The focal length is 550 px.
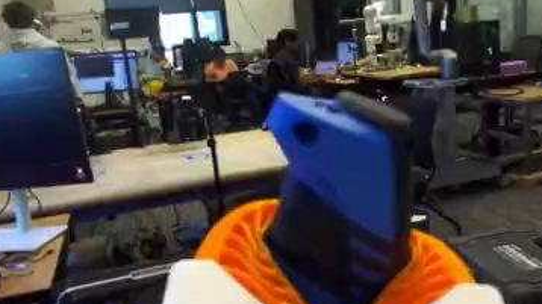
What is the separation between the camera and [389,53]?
391.2cm

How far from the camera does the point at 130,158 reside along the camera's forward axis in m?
2.24

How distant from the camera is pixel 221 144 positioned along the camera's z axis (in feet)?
7.77

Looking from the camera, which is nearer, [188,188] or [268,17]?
[188,188]

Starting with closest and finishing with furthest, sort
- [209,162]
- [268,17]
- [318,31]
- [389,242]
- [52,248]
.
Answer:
[389,242]
[52,248]
[209,162]
[318,31]
[268,17]

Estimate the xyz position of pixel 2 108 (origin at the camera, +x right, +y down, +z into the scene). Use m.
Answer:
(-0.661, -0.107, 1.456)

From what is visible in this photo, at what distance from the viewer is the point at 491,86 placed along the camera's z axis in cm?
392.8

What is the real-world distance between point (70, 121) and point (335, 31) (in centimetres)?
345.3

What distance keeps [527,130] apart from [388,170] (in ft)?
14.89

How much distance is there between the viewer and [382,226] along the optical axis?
0.14 m

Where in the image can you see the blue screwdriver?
(338, 201)

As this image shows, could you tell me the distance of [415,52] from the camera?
12.746 feet

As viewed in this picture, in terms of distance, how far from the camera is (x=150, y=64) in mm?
3920

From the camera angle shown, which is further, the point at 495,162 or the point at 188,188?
the point at 495,162

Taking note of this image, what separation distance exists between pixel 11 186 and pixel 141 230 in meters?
1.48

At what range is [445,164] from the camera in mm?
4055

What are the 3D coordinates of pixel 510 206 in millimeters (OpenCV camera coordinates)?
(1610, 364, 3565)

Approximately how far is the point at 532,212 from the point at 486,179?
61.4 cm
